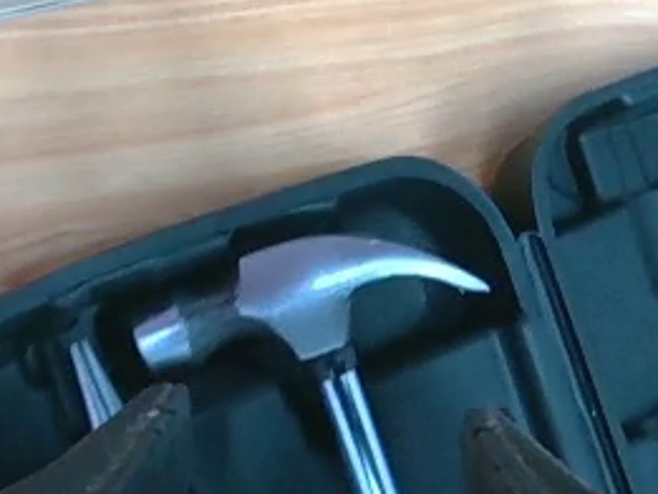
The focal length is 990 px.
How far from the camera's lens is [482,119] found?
275mm

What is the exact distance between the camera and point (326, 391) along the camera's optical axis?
20.7 centimetres

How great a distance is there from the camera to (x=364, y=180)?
0.715 feet

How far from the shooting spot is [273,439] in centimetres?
20.6

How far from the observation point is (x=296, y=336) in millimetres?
202

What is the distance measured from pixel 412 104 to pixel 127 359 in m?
0.109

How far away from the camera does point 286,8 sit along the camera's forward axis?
25.5 cm

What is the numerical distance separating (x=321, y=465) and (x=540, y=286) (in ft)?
0.222

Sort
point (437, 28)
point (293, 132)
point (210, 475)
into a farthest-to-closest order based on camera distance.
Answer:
point (437, 28) > point (293, 132) > point (210, 475)

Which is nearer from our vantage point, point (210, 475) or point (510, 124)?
point (210, 475)

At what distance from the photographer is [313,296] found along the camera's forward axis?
0.665 ft

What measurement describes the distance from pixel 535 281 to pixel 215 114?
8.7 centimetres

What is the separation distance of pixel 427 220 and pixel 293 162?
1.53 inches

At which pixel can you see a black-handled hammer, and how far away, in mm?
(306, 301), 202 mm

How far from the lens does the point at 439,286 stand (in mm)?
242

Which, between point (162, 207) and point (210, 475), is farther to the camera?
point (162, 207)

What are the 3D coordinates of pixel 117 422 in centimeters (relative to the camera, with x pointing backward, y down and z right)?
(-12.6, 2.3, -2.7)

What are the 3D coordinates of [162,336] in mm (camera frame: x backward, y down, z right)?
(-200, 18, -34)
